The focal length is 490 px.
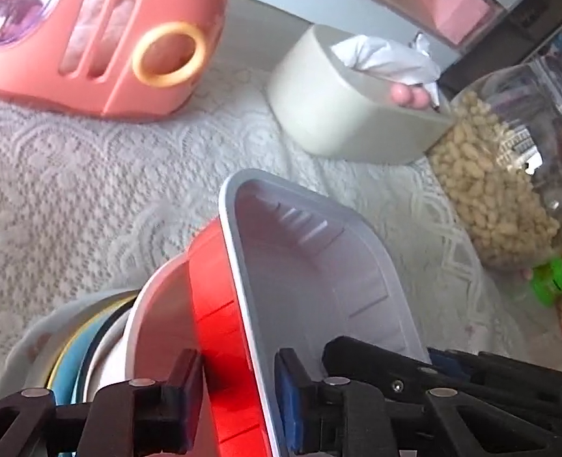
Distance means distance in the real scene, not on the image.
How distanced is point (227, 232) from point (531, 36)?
2728mm

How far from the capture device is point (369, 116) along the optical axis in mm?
493

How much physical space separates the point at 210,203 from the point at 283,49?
1.292m

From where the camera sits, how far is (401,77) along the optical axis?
528 millimetres

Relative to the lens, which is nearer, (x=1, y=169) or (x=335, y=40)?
(x=1, y=169)

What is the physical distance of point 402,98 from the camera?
495 millimetres

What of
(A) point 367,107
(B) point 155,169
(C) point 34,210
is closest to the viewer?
(C) point 34,210

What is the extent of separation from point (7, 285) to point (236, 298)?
207mm

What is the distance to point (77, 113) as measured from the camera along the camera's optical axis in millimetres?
366

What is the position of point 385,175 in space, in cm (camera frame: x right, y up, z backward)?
(13.6, 6.9, -62.5)

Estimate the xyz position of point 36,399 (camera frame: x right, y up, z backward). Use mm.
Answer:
(-48, -34, -84)

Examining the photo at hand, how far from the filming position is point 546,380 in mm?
204

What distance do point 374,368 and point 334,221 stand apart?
0.208 ft

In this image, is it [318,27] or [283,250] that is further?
[318,27]

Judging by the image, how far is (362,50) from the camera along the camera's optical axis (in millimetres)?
494

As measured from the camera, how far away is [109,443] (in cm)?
7.2

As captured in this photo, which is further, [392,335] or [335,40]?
[335,40]

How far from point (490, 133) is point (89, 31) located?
1.621 feet

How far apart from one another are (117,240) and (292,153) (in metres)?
0.243

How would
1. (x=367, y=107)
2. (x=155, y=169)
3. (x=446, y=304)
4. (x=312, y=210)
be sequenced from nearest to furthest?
(x=312, y=210) < (x=155, y=169) < (x=367, y=107) < (x=446, y=304)

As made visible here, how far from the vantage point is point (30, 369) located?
23.7cm

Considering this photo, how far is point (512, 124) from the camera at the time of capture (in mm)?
576

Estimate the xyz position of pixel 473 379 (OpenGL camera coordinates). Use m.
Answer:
(0.096, -0.073, -0.221)
